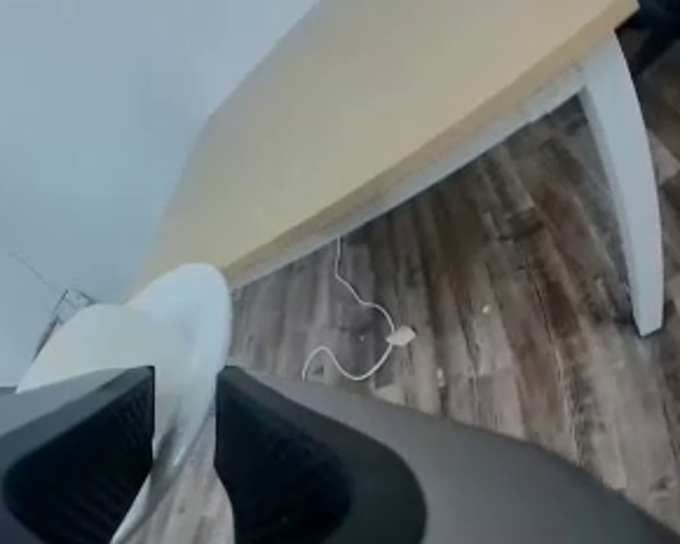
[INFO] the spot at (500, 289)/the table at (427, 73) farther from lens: The spot at (500, 289).
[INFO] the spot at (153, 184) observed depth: 1546 mm.
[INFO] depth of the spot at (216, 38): 1038 mm.
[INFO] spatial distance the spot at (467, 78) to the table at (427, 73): 68 mm.
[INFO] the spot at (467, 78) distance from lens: 341 mm.
